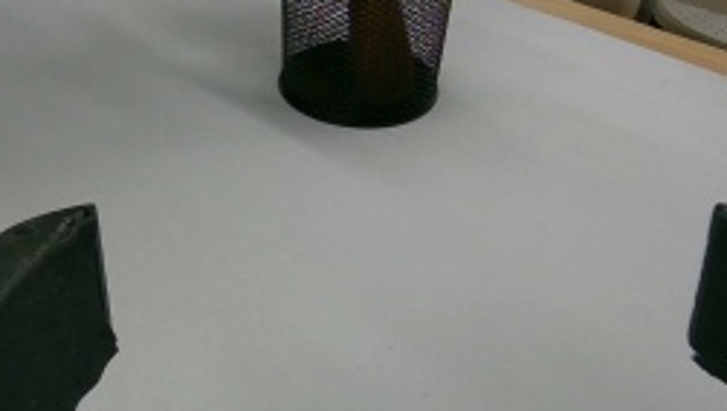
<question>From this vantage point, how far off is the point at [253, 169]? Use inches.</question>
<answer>Around 10.6 in.</answer>
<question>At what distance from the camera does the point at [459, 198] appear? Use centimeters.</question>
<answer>26.6 cm.</answer>
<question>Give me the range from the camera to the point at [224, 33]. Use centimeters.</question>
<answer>The camera is 37.0 cm from the point at [224, 33].</answer>
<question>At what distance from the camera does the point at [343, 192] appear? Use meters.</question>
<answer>It's about 0.261 m away.</answer>
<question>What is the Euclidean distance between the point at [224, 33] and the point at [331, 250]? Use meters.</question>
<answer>Just about 0.194 m.</answer>
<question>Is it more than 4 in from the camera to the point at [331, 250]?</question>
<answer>yes</answer>
